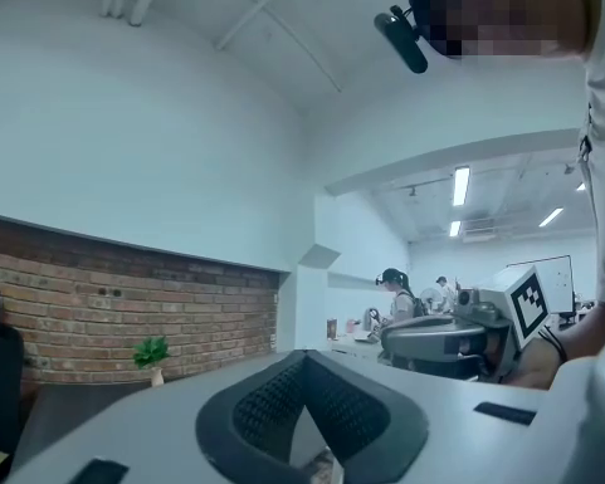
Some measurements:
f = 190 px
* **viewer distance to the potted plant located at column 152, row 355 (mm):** 548
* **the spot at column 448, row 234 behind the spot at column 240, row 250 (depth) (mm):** 3085
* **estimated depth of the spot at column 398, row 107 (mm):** 1258
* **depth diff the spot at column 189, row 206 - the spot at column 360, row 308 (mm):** -1648
